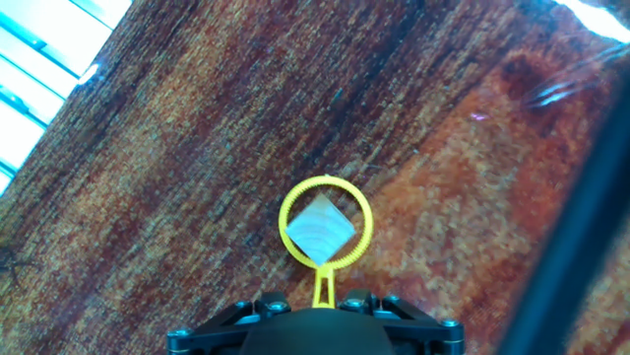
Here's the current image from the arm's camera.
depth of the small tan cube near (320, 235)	26.2 cm
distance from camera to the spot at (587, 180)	29.0 cm
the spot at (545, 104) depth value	29.0 cm
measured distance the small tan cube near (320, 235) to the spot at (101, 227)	14.9 cm
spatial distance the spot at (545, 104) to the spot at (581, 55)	3.9 cm
